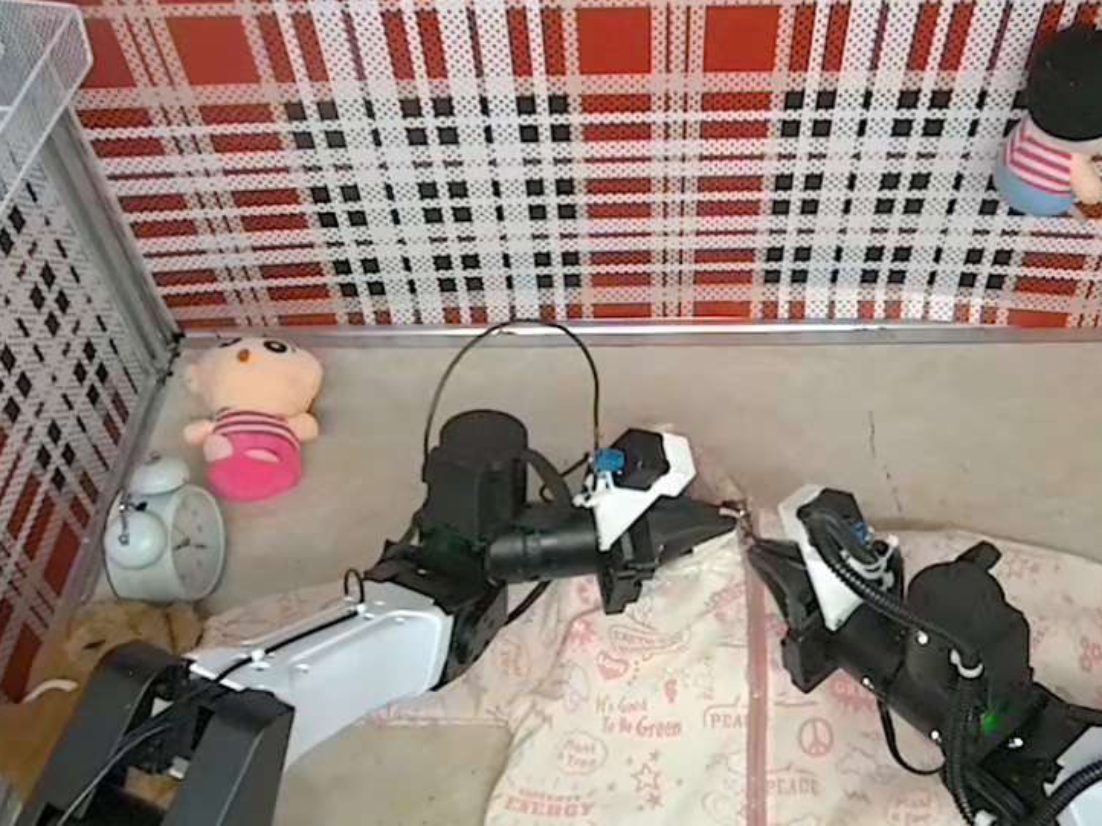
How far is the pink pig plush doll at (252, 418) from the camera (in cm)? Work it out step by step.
Physical span ≈ 16.7 cm
Edges: (252, 336), (252, 501)
Span in the image = 501 - 336 = 165 px
Focal length ≈ 1120 px
Distance = focal length × physical span / span in the image = 1120 × 16.7 / 165 = 113.4 cm
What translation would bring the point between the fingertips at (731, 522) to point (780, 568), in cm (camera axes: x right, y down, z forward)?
3.2, 3.0, -2.5
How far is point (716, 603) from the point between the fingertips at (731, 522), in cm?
9.3
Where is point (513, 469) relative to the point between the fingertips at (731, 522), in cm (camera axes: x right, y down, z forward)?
-14.6, -4.1, -10.3
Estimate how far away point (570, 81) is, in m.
1.045
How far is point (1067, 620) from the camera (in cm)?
92.7
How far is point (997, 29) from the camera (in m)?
1.012
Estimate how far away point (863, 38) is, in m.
1.015
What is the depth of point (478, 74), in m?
1.035
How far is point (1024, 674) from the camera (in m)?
0.669
